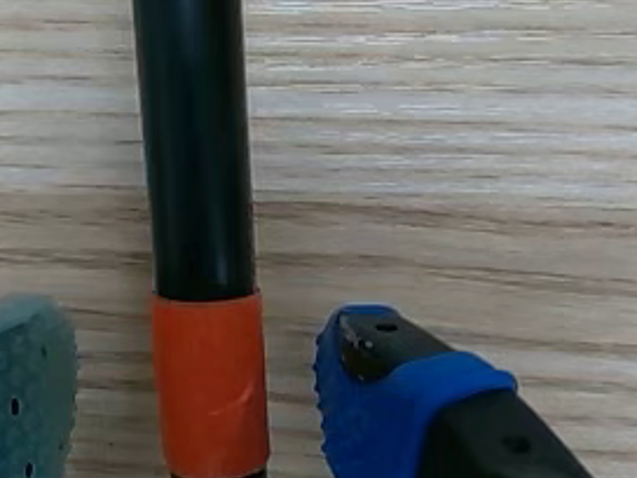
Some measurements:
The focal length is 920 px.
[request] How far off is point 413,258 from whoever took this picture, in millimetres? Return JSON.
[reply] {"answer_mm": 129}
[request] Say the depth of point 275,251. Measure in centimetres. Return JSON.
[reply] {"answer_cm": 12.8}
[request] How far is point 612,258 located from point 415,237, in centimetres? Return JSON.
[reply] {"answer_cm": 2.8}
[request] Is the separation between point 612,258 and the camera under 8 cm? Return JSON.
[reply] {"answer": false}
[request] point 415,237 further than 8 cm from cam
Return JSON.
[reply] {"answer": true}
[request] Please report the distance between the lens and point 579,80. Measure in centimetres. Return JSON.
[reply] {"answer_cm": 12.3}
